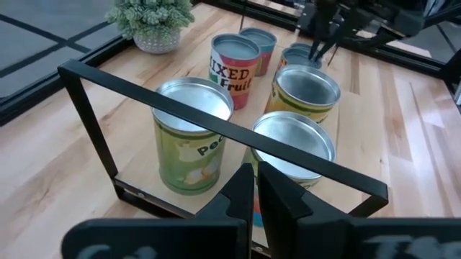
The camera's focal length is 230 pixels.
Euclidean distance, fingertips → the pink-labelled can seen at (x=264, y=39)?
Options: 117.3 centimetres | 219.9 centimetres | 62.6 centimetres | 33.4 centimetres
33.4 centimetres
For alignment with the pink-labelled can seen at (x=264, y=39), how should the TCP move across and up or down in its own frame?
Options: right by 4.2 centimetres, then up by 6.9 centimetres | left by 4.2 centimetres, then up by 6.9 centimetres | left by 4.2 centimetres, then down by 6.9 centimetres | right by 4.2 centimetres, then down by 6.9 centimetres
right by 4.2 centimetres, then up by 6.9 centimetres
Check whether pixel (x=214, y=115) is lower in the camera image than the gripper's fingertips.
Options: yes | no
no
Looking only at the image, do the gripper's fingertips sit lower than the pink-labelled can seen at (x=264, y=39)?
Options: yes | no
yes
